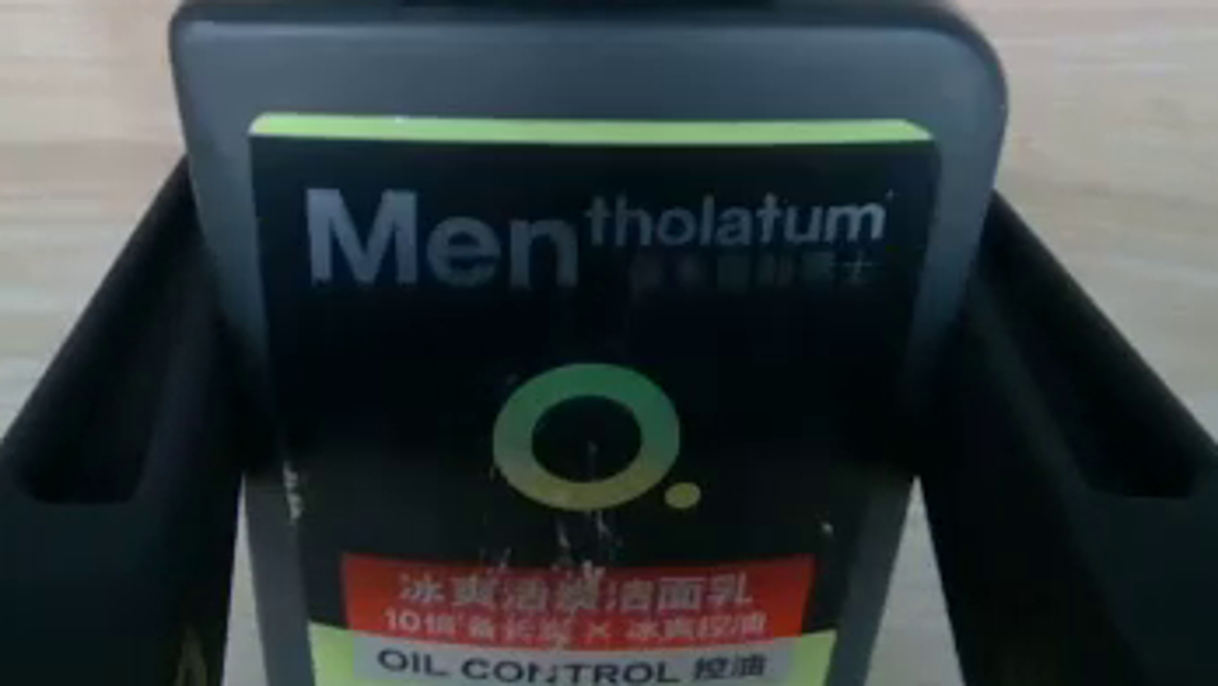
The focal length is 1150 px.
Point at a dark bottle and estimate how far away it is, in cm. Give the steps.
Pixel: (589, 92)
Opposite edges: (194, 176), (992, 176)
Size in pixels = 992 - 194 = 798 px
Actual size ~ 5.9 cm
Depth = focal length * actual size / size in pixels = 1150 * 5.9 / 798 = 8.5 cm
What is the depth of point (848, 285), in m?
0.087
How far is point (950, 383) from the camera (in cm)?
9.6
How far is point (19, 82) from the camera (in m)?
0.272
